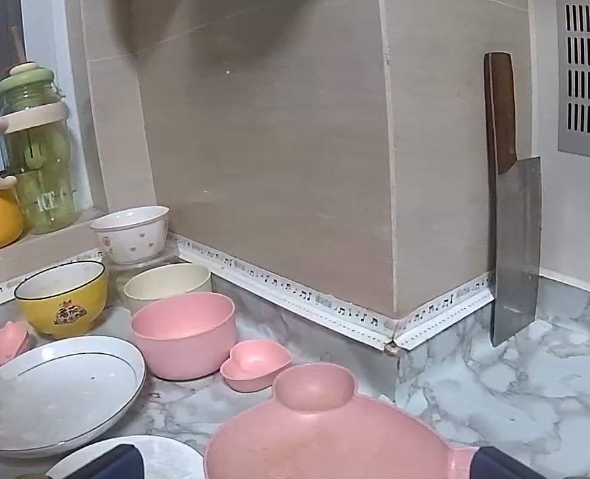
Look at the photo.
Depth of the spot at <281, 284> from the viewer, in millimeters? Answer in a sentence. From the viewpoint of this photo, the spot at <281, 284> is 551 mm away.
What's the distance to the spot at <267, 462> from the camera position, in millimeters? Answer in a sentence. The spot at <267, 462> is at a depth of 361 mm.
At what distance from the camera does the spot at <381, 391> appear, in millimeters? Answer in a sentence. The camera's distance to the spot at <381, 391> comes out to 436 mm.
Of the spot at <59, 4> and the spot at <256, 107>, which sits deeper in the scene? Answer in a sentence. Of the two, the spot at <59, 4> and the spot at <256, 107>, the farther is the spot at <59, 4>.
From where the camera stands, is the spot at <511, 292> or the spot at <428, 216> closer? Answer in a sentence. Of the spot at <511, 292> and the spot at <428, 216>, the one in front from the camera's view is the spot at <428, 216>.
